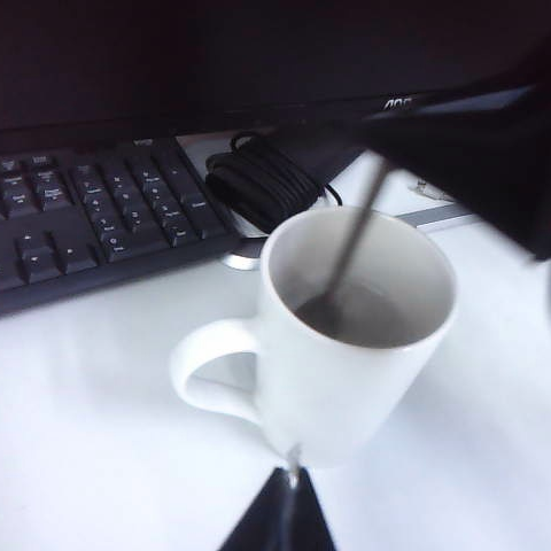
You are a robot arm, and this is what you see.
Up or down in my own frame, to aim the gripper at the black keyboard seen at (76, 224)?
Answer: down
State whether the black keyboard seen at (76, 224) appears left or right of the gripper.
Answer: left
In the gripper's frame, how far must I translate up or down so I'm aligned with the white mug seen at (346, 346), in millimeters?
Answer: 32 down
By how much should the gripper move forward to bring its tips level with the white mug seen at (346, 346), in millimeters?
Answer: 85
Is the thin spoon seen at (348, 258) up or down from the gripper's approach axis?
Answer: down
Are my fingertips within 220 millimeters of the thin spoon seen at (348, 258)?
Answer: yes
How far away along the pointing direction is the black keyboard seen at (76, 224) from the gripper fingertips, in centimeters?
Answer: 23.7
